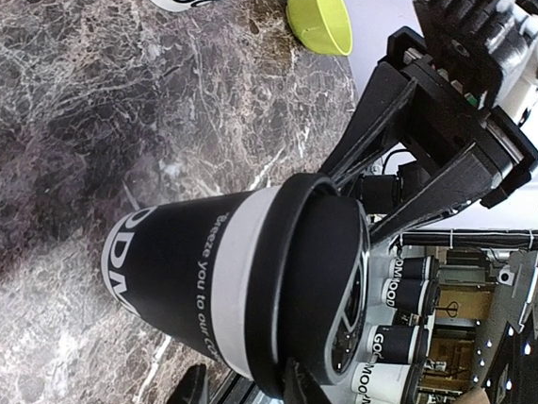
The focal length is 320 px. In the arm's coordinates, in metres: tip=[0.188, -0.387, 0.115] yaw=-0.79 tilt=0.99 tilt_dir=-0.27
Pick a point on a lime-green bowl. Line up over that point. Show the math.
Lime-green bowl: at (317, 10)
Spot straight below the gripper: (246, 377)
Offset right in the image ≈ 0.205 m
Offset up in the image ≈ 0.257 m
Image right, in the arm's axes = (cos(yaw), sin(yaw)) = (cos(-0.79), sin(-0.79)) = (0.704, -0.710)
Image up, in the arm's axes = (-sin(yaw), cos(yaw)) = (0.710, 0.704)
Move = offset right × image right + offset up × image up = 0.205 × (0.704, -0.710) + 0.257 × (0.710, 0.704) = (0.327, 0.035) m
Target = tip + move = (0.188, -0.387) + (0.327, 0.035) = (0.515, -0.352) m
Length of the move = √(0.327² + 0.035²) = 0.329 m
Lined up already (within 0.02 m)? 0.329 ≥ 0.02, so no
